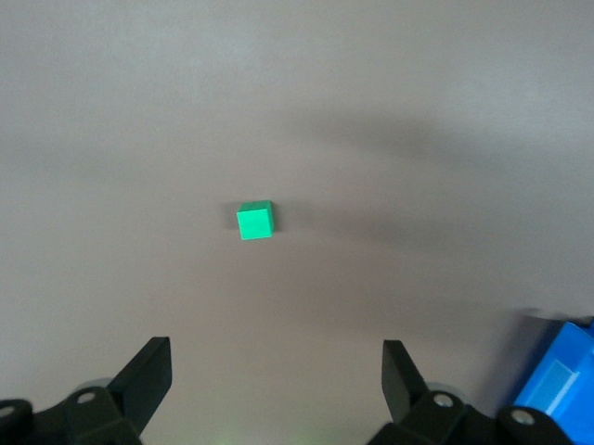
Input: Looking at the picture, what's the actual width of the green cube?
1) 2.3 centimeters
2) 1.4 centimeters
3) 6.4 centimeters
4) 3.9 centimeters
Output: 4)
